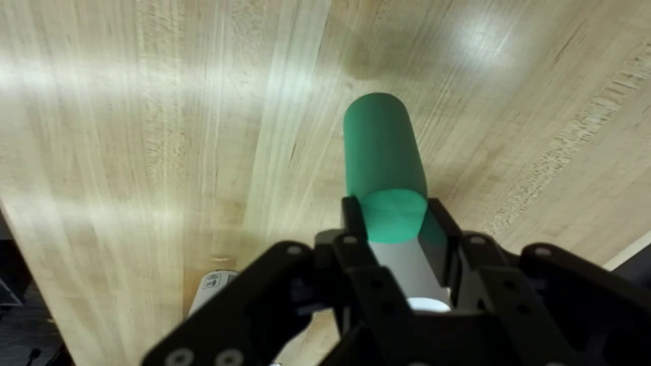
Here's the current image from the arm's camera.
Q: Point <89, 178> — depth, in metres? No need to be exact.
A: 0.31
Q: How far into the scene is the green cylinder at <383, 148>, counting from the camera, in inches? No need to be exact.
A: 7
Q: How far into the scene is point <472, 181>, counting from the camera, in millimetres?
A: 313
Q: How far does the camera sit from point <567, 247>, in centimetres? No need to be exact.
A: 37
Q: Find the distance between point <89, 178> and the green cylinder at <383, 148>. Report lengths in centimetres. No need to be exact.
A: 26
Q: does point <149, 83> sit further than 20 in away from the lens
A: Nope.
